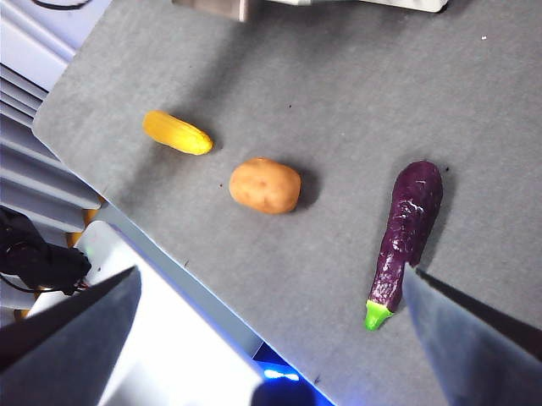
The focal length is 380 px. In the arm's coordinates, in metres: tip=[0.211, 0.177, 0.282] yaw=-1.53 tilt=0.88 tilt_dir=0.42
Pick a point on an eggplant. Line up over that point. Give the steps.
Eggplant: at (406, 233)
Spot straight below the gripper: (391, 341)
Offset right in the picture ≈ 0.030 m
Offset up in the picture ≈ 0.090 m
Picture right, in the arm's axes = (cos(yaw), sin(yaw)) = (cos(-1.53), sin(-1.53)) = (0.041, -0.999)
Picture up, in the arm's axes = (-sin(yaw), cos(yaw)) = (0.999, 0.041)
Move = offset right × picture right + offset up × picture up = 0.030 × (0.041, -0.999) + 0.090 × (0.999, 0.041) = (0.091, -0.026) m
Goal = tip + move = (0.211, 0.177) + (0.091, -0.026) = (0.302, 0.151) m
Distance to move = √(0.091² + (-0.026)²) = 0.095 m
Lined up before moving (within 0.02 m)? 0.095 ≥ 0.02, so no
